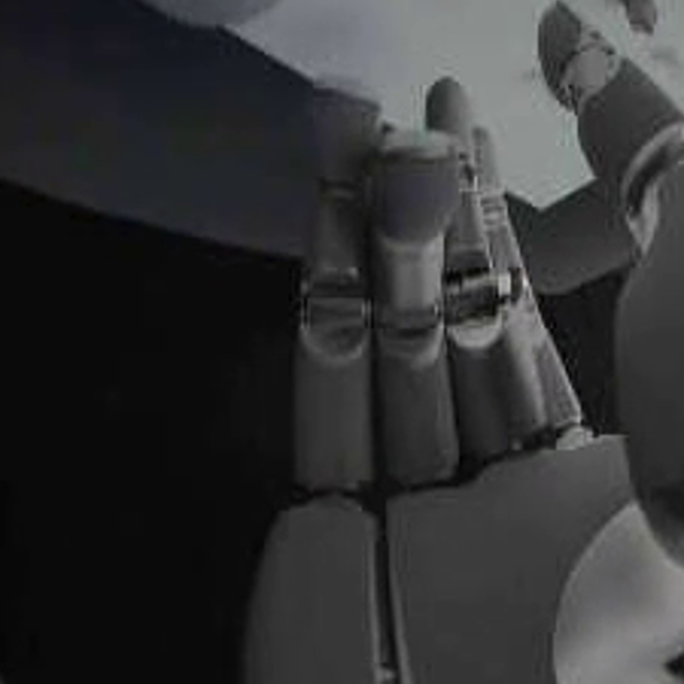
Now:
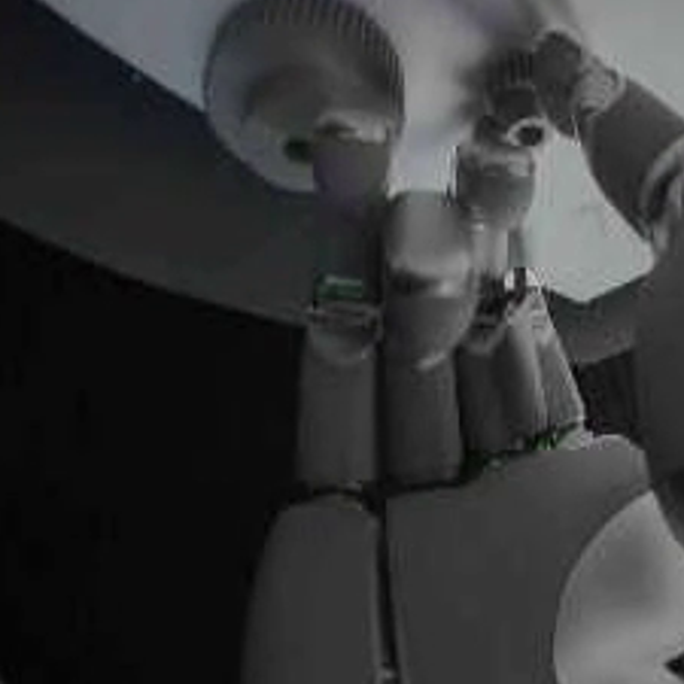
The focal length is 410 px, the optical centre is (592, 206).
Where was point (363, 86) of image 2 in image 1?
out of view
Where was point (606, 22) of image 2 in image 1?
out of view
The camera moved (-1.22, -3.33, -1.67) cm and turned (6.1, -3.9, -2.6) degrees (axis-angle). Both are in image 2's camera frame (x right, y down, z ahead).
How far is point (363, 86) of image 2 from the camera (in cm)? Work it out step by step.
Same point in image 1: out of view, so can't triangulate
Depth ≈ 9.6 cm
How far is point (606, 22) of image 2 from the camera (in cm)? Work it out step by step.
Same point in image 1: out of view, so can't triangulate
Depth ≈ 10.9 cm
